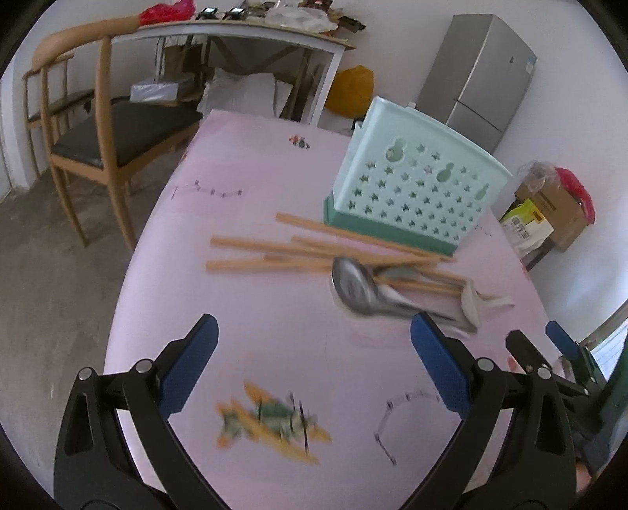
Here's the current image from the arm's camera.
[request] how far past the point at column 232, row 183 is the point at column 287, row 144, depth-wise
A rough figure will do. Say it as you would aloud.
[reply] eleven centimetres
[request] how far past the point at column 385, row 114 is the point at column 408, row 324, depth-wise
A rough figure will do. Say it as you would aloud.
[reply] three centimetres
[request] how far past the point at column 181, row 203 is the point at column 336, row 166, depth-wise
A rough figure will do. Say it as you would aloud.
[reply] fifteen centimetres
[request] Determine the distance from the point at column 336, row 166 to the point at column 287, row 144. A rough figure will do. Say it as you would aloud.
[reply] nine centimetres
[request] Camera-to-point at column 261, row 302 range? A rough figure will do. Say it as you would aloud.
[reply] seventeen centimetres
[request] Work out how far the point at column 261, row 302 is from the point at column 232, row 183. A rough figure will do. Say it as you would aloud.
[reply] fifteen centimetres
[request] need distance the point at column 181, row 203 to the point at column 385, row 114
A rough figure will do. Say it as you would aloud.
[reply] twenty-one centimetres
